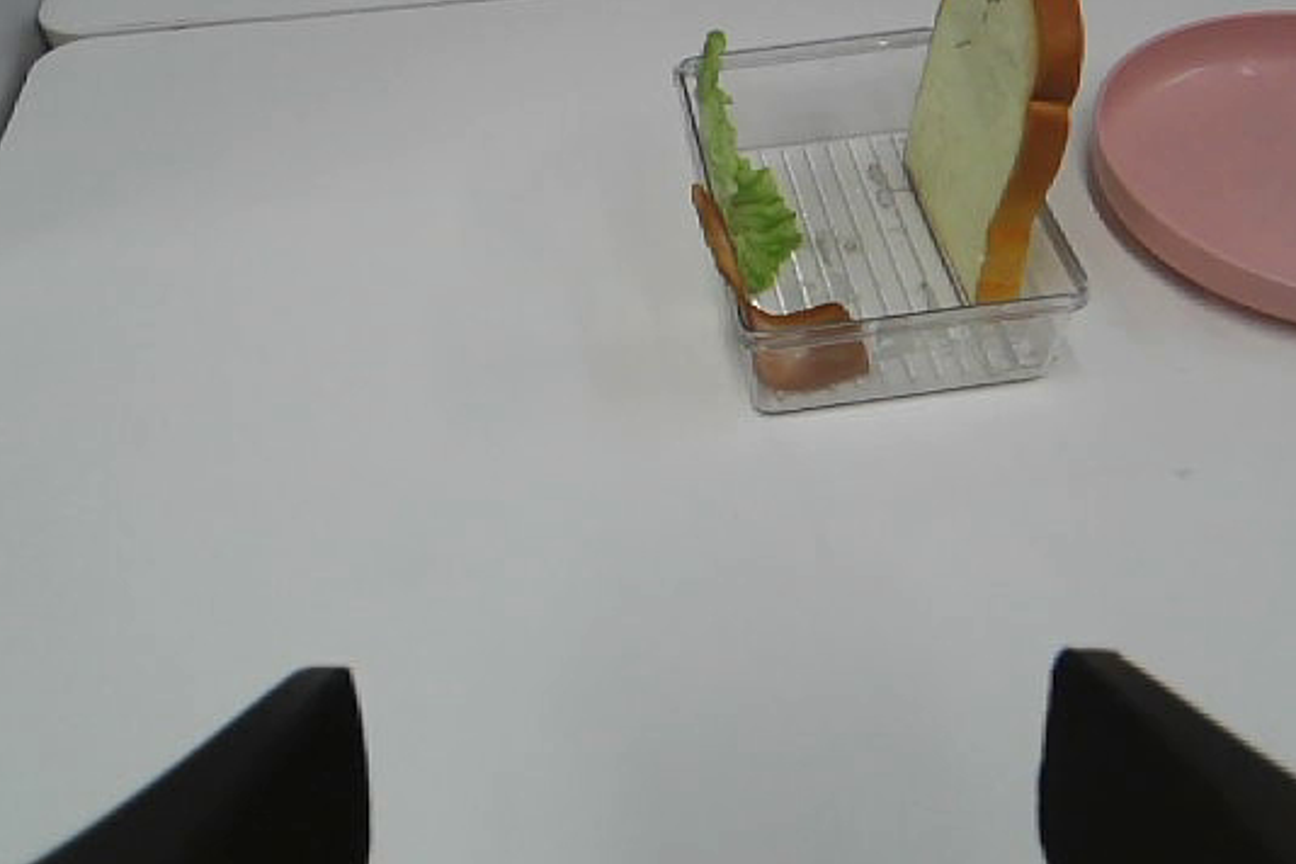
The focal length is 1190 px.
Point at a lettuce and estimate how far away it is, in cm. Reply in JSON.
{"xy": [760, 224], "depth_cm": 53.0}
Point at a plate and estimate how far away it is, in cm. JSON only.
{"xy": [1285, 154], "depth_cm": 56.5}
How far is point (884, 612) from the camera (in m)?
0.414
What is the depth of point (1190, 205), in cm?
54.3
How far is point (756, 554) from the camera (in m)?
0.432
